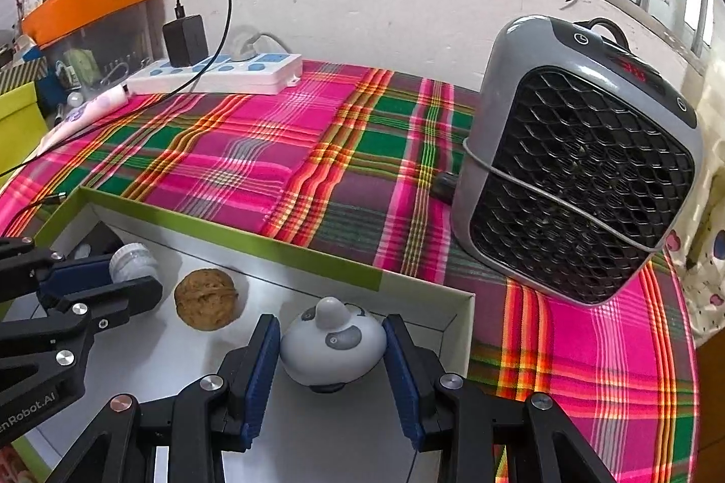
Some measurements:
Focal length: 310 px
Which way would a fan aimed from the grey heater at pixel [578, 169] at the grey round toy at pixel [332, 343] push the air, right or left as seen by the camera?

left

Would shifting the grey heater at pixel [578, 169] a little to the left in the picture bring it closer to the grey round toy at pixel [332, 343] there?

yes

